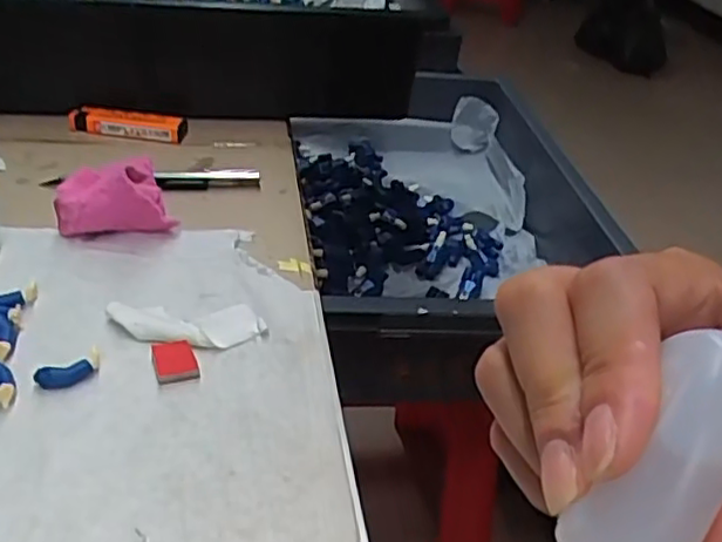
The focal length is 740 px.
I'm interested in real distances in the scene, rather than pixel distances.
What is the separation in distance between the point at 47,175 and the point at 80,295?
5.34 inches

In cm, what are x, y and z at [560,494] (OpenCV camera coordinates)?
(3.9, 4.4, 14.5)

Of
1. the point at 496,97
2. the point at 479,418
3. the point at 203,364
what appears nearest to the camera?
the point at 203,364

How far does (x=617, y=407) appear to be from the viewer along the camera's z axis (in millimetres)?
135

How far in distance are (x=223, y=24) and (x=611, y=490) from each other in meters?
0.474

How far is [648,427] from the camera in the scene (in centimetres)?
13.3

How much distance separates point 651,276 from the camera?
152mm

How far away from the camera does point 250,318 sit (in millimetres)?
365

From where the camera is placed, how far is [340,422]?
321 millimetres

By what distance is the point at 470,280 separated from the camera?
2.674ft

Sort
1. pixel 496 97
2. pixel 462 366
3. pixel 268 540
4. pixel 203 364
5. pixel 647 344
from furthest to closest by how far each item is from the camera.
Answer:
pixel 496 97 > pixel 462 366 > pixel 203 364 > pixel 268 540 > pixel 647 344

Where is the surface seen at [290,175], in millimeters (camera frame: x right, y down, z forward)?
(-48, -65, 502)

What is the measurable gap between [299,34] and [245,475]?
1.296 ft

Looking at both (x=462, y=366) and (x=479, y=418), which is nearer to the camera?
(x=462, y=366)

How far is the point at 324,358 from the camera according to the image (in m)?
0.354

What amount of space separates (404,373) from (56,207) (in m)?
0.331

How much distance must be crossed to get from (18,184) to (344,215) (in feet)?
1.465

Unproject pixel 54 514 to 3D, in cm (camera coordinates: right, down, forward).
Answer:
(-11.2, 8.9, 26.9)

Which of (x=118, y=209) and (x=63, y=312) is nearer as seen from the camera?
(x=63, y=312)

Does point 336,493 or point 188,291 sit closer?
point 336,493

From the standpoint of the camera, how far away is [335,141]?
109.5 centimetres

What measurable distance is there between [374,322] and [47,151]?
0.272 m

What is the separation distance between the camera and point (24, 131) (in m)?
0.527
